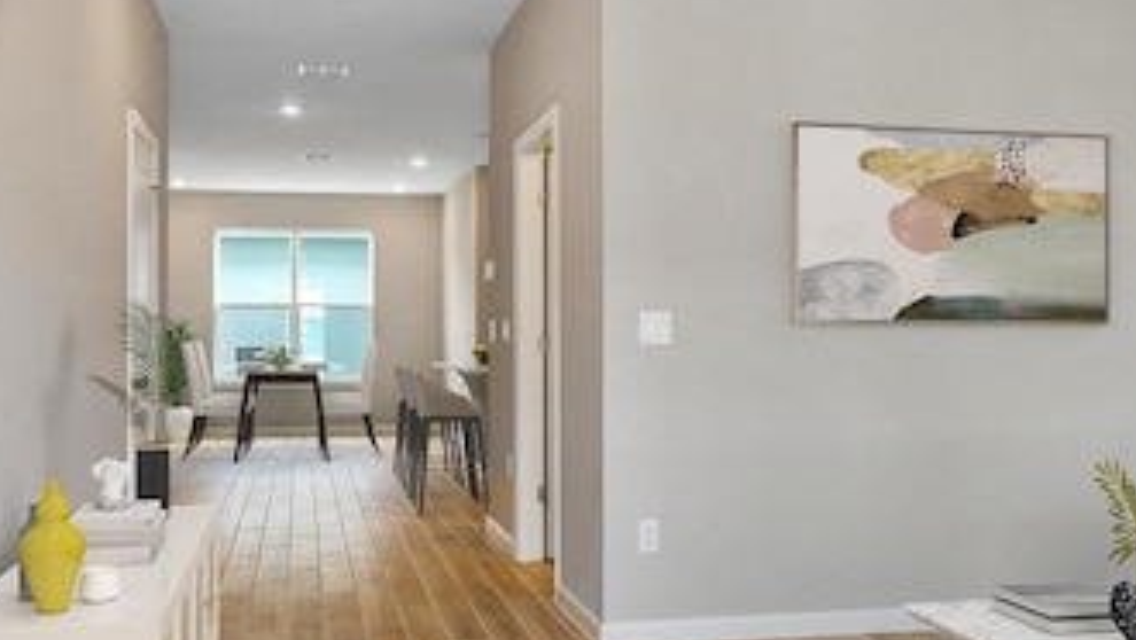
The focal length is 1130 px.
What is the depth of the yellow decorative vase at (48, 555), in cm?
217.8
